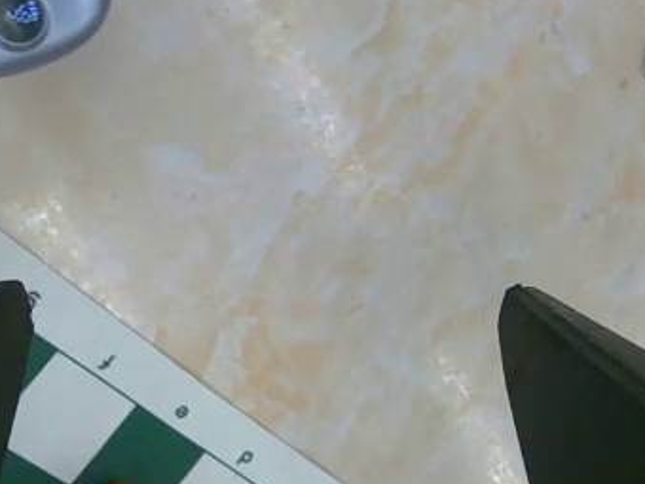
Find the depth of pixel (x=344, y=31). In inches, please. 11.9 inches, roughly.
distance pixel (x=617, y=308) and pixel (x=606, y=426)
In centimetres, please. Just about 32.5 centimetres.
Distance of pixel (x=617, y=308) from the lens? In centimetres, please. Looks like 41.3 centimetres.
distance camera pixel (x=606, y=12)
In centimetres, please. About 36.2 centimetres.
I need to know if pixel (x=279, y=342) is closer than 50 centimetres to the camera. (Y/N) Y
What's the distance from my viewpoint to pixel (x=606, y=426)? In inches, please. 4.2 inches.
